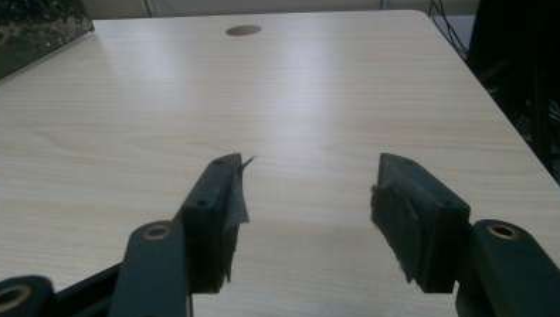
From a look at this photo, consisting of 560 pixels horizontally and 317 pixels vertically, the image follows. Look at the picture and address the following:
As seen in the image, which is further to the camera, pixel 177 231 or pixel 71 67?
pixel 71 67

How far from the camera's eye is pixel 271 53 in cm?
35.6

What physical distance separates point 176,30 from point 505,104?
117.0 centimetres

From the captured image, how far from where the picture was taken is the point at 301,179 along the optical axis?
19.4 centimetres

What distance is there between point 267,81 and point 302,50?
84mm

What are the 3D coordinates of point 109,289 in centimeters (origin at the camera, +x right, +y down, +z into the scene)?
(-3.5, 2.7, 6.3)

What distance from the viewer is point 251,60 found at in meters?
0.34

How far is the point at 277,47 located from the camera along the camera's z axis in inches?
14.47

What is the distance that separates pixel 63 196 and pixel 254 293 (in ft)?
0.47

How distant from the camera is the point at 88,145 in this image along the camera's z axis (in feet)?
0.78

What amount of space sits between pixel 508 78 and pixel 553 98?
14.5cm

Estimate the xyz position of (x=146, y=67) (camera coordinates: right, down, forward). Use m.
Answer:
(-0.151, -0.104, 0.347)

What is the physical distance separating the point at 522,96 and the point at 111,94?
1.29 m

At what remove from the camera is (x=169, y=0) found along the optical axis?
156.4cm

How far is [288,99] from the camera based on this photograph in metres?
0.27

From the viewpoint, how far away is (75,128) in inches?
10.09

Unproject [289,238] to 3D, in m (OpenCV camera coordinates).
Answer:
(0.005, 0.041, 0.160)

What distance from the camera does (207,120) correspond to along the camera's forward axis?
25.3 cm

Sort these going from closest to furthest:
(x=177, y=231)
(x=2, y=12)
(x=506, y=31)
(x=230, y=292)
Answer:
1. (x=177, y=231)
2. (x=230, y=292)
3. (x=2, y=12)
4. (x=506, y=31)

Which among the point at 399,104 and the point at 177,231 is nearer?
the point at 177,231

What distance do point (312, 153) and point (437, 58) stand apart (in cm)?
20.3

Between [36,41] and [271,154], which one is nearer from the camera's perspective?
[271,154]

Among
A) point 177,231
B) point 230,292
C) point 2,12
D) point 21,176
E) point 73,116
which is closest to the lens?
point 177,231
